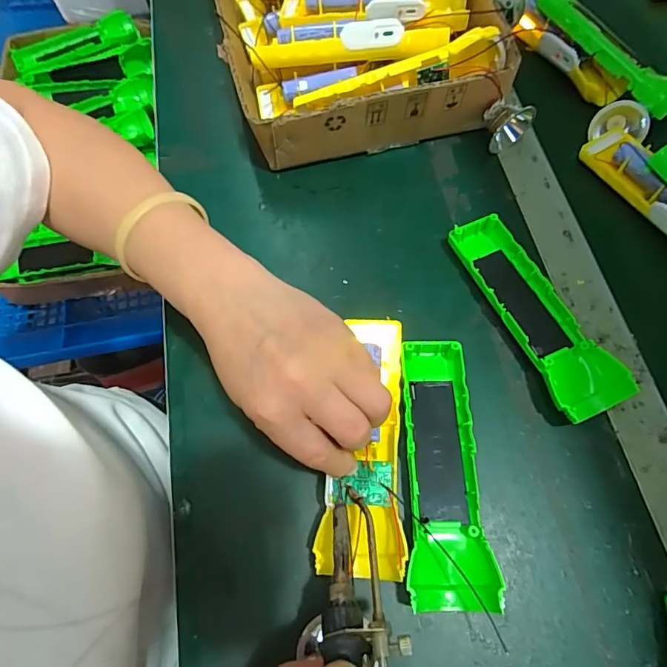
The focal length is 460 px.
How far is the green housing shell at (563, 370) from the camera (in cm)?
33.1
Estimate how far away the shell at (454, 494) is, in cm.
29.1
